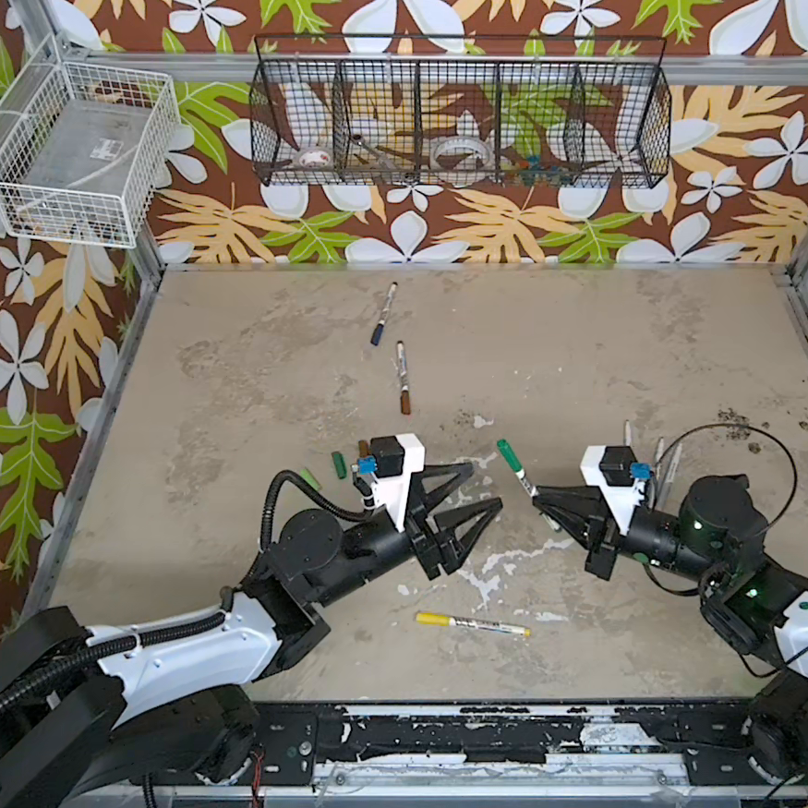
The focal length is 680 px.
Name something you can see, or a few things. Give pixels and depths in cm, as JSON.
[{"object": "black base rail", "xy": [380, 744], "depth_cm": 76.3}, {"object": "black wire basket", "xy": [341, 109], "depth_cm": 97.6}, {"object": "white wire basket", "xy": [76, 150], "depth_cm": 87.2}]
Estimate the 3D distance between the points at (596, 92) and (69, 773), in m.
0.939
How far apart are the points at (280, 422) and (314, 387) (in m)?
0.078
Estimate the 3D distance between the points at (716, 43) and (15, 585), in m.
1.184
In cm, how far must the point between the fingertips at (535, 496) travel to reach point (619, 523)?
10.7
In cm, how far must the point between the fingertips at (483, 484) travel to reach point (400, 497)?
11.0
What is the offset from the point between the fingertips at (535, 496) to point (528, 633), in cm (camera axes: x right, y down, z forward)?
0.2, 18.7, 7.6
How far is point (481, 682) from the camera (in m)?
0.805
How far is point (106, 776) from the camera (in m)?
0.526
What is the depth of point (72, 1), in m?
0.892
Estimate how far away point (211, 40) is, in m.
0.928
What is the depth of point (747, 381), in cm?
107.6
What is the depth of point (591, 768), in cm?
74.7
